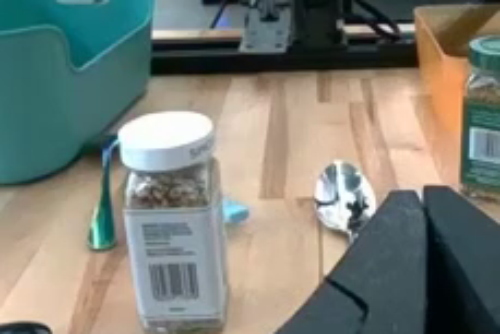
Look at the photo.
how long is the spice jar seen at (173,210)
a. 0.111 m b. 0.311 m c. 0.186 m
a

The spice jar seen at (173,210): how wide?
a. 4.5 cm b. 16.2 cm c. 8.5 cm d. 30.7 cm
a

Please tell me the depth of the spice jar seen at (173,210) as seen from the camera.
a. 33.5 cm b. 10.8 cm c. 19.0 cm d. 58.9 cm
a

